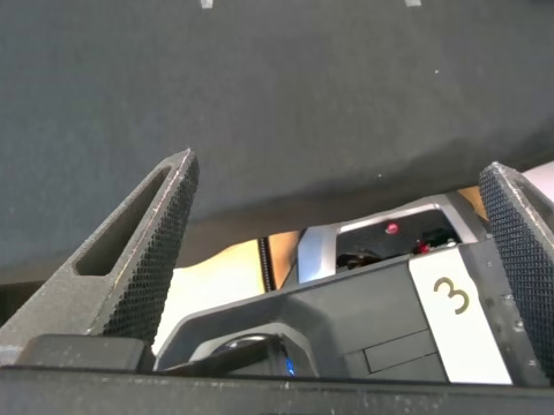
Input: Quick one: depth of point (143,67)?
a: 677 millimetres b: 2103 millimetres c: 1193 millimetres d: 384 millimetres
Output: d: 384 millimetres
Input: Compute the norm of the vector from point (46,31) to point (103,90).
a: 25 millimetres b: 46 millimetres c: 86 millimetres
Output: c: 86 millimetres
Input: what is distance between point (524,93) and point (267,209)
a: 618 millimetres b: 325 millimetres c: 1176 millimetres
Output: b: 325 millimetres
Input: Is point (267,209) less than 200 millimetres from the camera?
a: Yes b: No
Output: b: No
